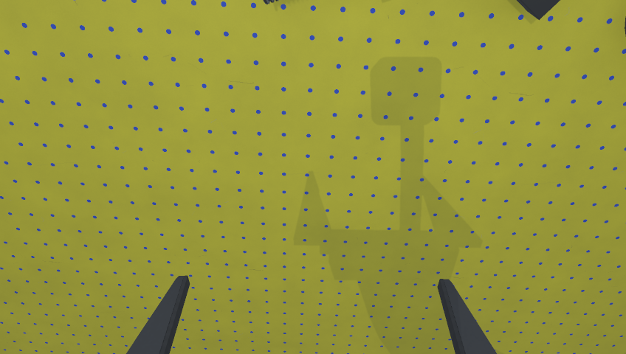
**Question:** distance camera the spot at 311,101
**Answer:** around 35.1 centimeters

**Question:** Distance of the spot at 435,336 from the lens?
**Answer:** around 55.0 centimeters

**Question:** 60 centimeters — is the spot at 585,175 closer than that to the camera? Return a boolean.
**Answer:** true

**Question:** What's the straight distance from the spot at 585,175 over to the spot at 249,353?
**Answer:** around 45.7 centimeters

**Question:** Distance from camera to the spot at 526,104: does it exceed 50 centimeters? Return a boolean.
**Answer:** false

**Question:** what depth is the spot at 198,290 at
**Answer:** around 50.1 centimeters

